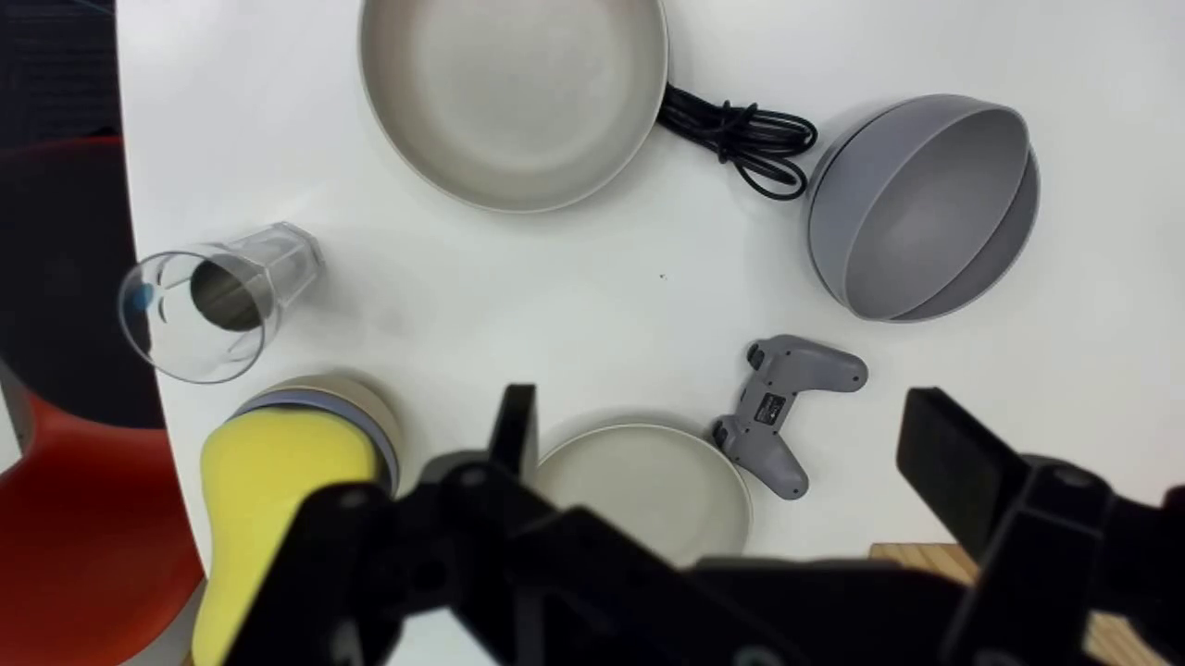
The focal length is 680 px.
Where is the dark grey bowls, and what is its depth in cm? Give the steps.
Position in the image: (927, 208)
Edges: (809, 208), (1036, 208)
Size in pixels = 1036 − 809 = 227 px
Physical size ≈ 17.3 cm
Distance from the camera = focal length × physical size ÷ size in pixels = 680 × 17.3 ÷ 227 = 51.8 cm
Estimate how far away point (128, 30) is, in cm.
51.8
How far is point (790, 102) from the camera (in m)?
0.541
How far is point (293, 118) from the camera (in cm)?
54.2
